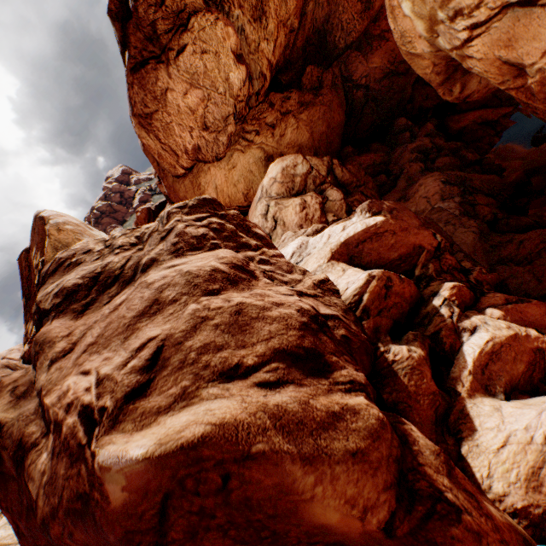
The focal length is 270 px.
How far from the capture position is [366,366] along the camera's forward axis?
9.23 metres

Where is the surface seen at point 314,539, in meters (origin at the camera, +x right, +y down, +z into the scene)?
(0.90, 5.78, 5.92)

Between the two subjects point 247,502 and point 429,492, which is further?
point 429,492

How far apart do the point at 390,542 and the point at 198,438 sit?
15.0ft

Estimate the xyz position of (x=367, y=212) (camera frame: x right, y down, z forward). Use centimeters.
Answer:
(469, -299, 1357)

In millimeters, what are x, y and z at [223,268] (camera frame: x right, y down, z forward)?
(-1887, -177, 10320)

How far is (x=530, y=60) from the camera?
30.9ft

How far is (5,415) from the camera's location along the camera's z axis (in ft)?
31.9

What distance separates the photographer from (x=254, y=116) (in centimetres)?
3052

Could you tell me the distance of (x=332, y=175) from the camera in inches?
1104

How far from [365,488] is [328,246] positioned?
31.5 feet

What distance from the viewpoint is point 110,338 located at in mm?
8531

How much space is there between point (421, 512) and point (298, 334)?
4.56m

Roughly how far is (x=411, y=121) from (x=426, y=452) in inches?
1699

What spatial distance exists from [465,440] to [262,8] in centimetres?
3096

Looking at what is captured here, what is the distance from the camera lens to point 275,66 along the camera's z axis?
1047 inches

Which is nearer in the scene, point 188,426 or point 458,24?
point 188,426

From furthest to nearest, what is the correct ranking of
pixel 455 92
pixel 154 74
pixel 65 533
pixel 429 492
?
pixel 154 74, pixel 455 92, pixel 65 533, pixel 429 492

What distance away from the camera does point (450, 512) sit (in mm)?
5809

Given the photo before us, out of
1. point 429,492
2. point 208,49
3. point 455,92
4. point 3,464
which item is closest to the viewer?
point 429,492

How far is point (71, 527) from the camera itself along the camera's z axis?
21.1ft

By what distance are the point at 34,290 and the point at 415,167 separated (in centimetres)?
4168

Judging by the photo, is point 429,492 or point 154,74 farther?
point 154,74
